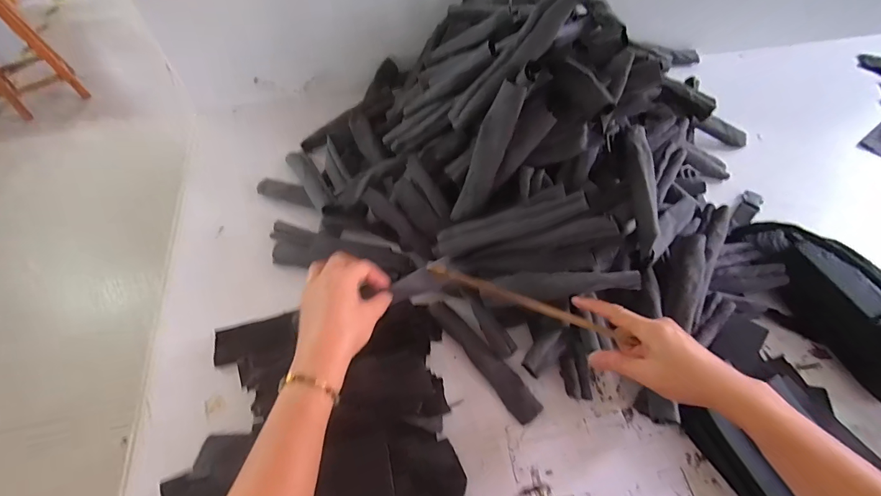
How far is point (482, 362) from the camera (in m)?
0.492
